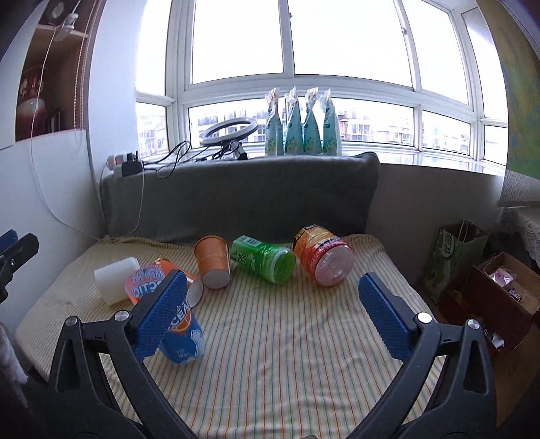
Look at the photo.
Question: The gripper's maximum opening is 0.04 m. Is the green bottle too wide to go between the fingers? Return JSON.
Answer: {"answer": true}

Question: To bring the white cup to the striped cloth @ x=270, y=337, should the robot move it toward the left or the right side of the image? Return JSON.
Answer: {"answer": "right"}

Question: Relative to the orange jar, which way is the white cup in the photo: right or left? Return JSON.
Answer: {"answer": "left"}

Question: what move in the camera's directions, left/right, up/down and forward/back, gets the striped cloth @ x=270, y=337 to where the green bottle @ x=263, y=258 is? [m] Count right and down and forward as positive. Return JSON.
Answer: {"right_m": -0.011, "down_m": -0.094, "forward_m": 0.099}

